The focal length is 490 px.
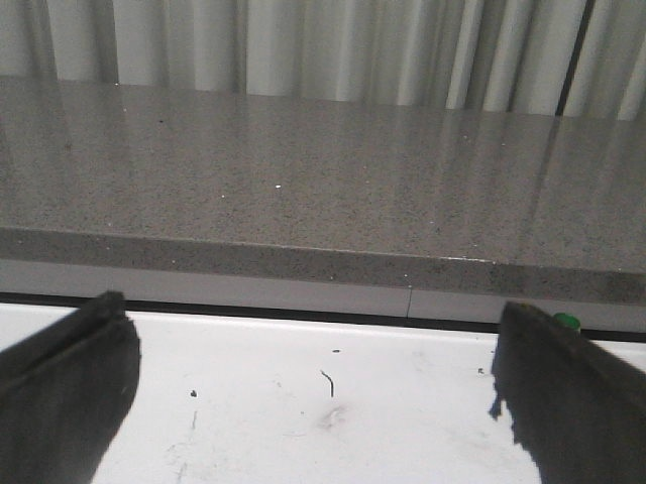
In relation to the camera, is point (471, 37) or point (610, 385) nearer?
point (610, 385)

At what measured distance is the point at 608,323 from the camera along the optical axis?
0.55 metres

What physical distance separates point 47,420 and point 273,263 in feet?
1.46

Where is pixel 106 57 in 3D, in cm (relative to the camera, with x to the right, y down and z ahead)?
(-47.2, -35.1, 108.3)

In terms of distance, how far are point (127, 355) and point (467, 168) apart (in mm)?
706

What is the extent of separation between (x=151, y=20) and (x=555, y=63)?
835 mm

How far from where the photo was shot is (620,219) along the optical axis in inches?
24.18

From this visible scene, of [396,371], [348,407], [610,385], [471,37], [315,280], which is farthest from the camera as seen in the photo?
[471,37]

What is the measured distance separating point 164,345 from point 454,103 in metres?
0.81

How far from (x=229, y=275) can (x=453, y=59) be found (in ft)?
2.45

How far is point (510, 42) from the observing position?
1.02 meters

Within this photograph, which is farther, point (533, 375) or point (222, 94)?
point (222, 94)

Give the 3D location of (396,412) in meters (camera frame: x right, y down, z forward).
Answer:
(0.065, 0.173, 0.445)

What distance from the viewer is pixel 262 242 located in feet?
1.67

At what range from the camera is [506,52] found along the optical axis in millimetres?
1026

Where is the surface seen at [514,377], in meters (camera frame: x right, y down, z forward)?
(0.036, 0.030, 0.093)

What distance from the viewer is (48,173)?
62.8 centimetres

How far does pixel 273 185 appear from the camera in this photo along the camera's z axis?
2.115 feet

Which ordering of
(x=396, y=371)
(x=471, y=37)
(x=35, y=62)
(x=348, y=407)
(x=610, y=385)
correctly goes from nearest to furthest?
(x=610, y=385), (x=348, y=407), (x=396, y=371), (x=471, y=37), (x=35, y=62)

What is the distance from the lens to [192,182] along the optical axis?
63.5 cm

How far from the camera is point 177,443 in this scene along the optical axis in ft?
1.32

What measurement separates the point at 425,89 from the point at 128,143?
640 millimetres

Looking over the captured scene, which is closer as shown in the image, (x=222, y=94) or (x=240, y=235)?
(x=240, y=235)
